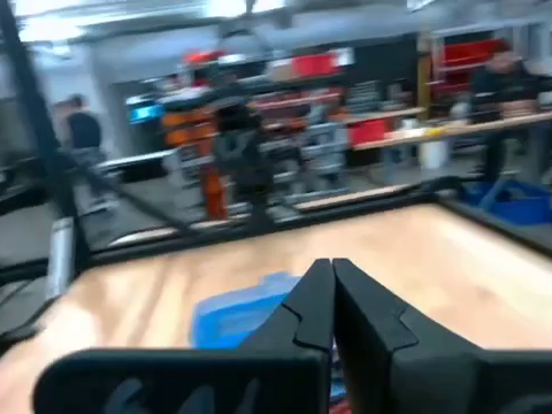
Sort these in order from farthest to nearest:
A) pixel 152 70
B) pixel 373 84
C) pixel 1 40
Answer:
1. pixel 152 70
2. pixel 373 84
3. pixel 1 40

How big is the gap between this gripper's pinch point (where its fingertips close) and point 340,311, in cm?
2.4

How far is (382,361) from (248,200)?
701mm

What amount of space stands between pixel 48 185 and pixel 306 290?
738 millimetres

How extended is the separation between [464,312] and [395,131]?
209.3cm

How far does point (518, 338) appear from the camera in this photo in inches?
13.59

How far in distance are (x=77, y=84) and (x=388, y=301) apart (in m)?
4.897

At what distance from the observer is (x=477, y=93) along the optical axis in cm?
286.9

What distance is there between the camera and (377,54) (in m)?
3.826

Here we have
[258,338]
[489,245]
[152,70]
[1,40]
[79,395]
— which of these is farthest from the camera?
[152,70]

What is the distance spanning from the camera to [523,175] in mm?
2766

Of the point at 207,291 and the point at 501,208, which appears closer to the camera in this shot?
the point at 207,291

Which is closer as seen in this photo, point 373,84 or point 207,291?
point 207,291

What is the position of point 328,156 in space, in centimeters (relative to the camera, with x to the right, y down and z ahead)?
(31.5, -29.9, 222.7)

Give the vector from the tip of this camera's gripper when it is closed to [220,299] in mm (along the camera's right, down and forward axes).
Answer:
(-89, 104, 392)

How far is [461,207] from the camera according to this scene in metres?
0.673

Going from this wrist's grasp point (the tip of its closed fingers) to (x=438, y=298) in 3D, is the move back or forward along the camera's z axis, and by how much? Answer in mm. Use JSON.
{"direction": "forward", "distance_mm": 326}

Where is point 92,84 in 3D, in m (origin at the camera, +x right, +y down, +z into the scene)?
(-2.040, -1.366, 4.238)

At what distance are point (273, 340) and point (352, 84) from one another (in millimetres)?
4064

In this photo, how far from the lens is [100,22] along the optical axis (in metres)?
4.097

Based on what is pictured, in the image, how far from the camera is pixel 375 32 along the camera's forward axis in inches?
159.73

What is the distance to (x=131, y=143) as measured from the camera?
13.898 feet

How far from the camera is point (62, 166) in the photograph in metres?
0.688

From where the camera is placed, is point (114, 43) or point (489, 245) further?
point (114, 43)

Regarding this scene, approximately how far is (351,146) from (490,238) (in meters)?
1.720

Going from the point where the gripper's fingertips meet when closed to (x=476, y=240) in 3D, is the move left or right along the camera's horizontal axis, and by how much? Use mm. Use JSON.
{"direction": "right", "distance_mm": 296}

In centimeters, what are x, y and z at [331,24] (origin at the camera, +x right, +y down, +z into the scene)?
(61.1, -198.7, 403.1)
